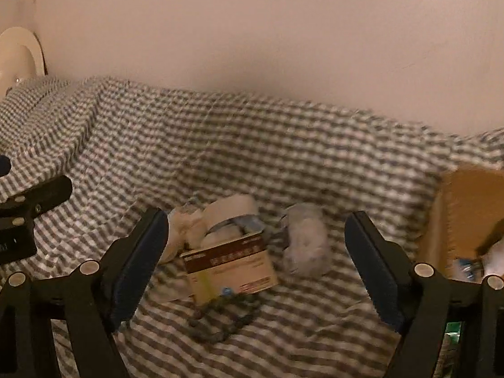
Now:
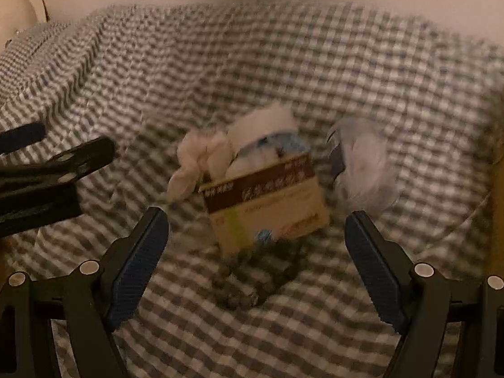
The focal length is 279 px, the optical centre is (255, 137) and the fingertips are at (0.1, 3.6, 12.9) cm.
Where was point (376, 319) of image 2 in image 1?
[311, 353]
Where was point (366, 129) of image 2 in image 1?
[311, 213]
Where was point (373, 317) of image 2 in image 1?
[308, 352]
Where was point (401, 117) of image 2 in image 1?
[343, 200]
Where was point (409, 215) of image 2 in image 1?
[343, 279]
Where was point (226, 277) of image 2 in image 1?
[198, 319]
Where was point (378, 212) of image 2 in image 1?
[318, 276]
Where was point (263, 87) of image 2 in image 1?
[234, 173]
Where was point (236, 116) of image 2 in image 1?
[212, 196]
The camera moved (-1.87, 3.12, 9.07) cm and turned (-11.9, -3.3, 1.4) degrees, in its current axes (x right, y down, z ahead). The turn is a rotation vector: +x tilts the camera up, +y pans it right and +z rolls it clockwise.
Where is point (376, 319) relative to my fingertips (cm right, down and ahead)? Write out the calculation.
Match in image 1: (311, 353)
Lens distortion: too large to triangulate
Depth by eye ~ 17.1 cm
Right of the camera ~ 9.6 cm
Down from the camera ~ 14.5 cm
From the fingertips = (right, down, depth) - fingertips = (9.6, 14.5, 17.1) - (0.1, 3.6, 12.9) = (9.5, 10.9, 4.2) cm
Between the fingers? no
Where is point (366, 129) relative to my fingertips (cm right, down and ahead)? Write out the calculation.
Match in image 1: (311, 213)
Lens distortion: too large to triangulate
Depth by eye ~ 26.4 cm
Right of the camera ~ 11.2 cm
Down from the camera ~ -0.8 cm
From the fingertips = (right, down, depth) - fingertips = (11.2, -0.8, 26.4) - (0.1, 3.6, 12.9) = (11.1, -4.4, 13.5) cm
Between the fingers? no
